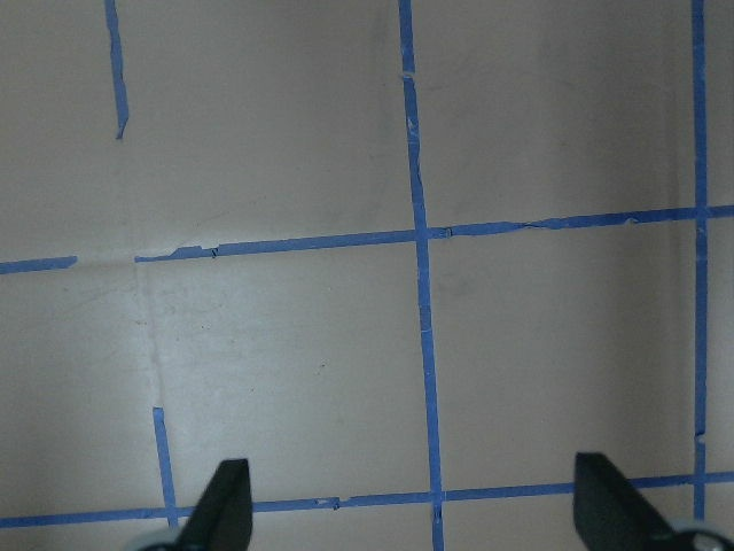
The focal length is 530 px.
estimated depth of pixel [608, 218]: 0.453 m
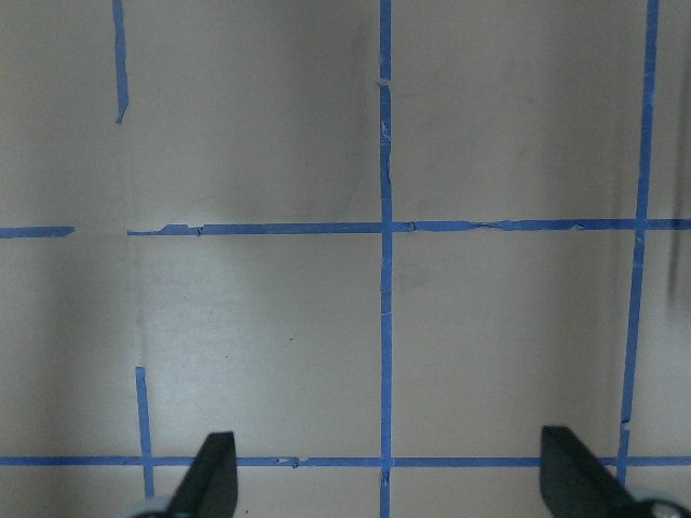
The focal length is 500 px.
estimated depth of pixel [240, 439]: 0.511 m
